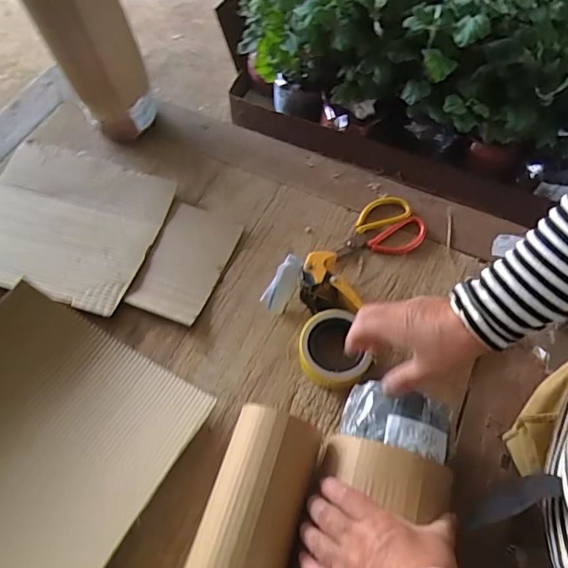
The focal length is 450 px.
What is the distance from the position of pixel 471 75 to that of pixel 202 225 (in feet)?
1.762

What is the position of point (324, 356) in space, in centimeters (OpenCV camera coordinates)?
(6.9, 12.3, 77.2)

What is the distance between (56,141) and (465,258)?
70.9 cm

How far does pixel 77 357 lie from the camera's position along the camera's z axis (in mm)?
615

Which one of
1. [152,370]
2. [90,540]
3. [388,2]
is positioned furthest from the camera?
[388,2]

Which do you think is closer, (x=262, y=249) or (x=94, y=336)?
(x=94, y=336)

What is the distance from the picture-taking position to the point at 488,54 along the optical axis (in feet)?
2.595

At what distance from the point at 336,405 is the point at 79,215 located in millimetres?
498

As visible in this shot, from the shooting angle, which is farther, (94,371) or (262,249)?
(262,249)

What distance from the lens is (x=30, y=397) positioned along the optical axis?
0.600m

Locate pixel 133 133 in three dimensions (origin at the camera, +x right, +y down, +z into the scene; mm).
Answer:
(-261, -260, 786)

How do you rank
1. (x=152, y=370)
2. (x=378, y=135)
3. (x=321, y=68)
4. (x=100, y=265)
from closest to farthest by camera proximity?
(x=152, y=370) → (x=100, y=265) → (x=321, y=68) → (x=378, y=135)

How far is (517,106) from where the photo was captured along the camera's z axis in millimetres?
798

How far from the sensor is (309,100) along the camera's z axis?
99.9cm

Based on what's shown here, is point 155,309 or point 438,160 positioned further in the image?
point 438,160

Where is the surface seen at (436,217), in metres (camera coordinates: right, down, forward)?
(0.243, -0.105, 0.725)

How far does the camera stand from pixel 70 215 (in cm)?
72.6

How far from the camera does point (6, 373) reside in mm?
610

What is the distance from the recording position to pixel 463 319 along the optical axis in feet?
1.358

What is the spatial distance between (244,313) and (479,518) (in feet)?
1.234

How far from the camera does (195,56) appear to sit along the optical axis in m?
2.024

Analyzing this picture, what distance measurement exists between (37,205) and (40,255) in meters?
0.108

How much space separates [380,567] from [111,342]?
1.395 ft
